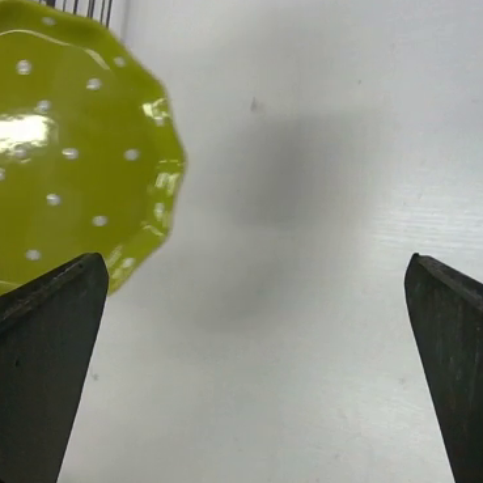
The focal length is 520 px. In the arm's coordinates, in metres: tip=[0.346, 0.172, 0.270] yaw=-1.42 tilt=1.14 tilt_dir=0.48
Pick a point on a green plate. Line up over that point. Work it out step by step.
Green plate: pixel (8, 110)
Where the gripper would land: (477, 278)
Error right in the picture ≈ -0.206 m
Error up in the picture ≈ 0.099 m
Picture right, in the arm's axes = (cos(yaw), sin(yaw)) = (cos(-1.42), sin(-1.42)) = (0.150, -0.989)
Picture up, in the arm's axes = (-sin(yaw), cos(yaw)) = (0.989, 0.150)
Move = error right × picture right + error up × picture up = -0.206 × (0.150, -0.989) + 0.099 × (0.989, 0.150) = (0.067, 0.219) m
Goal = tip + move = (0.346, 0.172) + (0.067, 0.219) = (0.413, 0.391) m
Length of the move = √(0.067² + 0.219²) = 0.229 m
Lined up before moving (within 0.02 m)? 0.229 ≥ 0.02, so no
